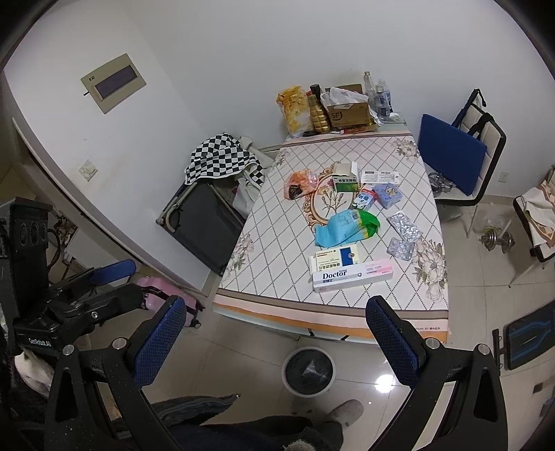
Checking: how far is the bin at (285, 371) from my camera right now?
Approximately 831 millimetres
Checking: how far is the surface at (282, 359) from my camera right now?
Approximately 1077 millimetres
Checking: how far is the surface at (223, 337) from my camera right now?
Approximately 1288 millimetres
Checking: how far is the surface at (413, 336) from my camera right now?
Approximately 69 millimetres
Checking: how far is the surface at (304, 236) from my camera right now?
Approximately 657 millimetres
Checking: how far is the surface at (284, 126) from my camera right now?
Approximately 1218 millimetres
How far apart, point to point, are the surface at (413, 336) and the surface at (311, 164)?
Approximately 858 millimetres
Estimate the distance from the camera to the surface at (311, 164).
Approximately 853 millimetres
